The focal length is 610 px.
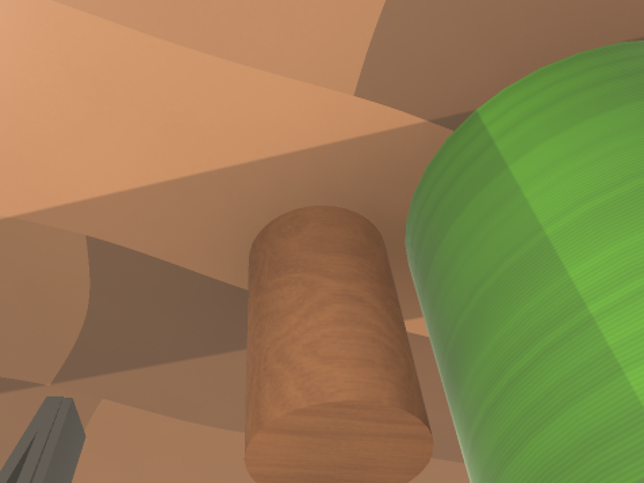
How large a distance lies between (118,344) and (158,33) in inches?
3.44

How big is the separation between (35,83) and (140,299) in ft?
0.20

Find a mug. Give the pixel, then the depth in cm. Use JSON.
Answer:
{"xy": [589, 290], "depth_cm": 8.4}

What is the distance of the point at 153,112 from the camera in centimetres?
11.7

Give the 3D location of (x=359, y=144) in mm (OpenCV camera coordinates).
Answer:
(8, -20, 126)

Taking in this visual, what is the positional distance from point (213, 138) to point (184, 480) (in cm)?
13.5

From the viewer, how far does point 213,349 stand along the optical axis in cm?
16.5

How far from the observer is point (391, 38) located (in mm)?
111

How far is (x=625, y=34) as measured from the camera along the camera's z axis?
4.52 inches

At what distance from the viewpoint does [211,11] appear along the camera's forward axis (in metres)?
0.10

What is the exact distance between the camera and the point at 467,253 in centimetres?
10.8

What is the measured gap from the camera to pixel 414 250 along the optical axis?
5.25 inches

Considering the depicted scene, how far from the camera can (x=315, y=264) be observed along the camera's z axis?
12.1 centimetres

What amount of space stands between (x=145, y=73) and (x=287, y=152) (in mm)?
32

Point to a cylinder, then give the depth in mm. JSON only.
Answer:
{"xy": [329, 363], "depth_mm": 103}

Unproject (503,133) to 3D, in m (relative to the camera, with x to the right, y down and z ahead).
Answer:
(0.034, -0.020, 0.113)
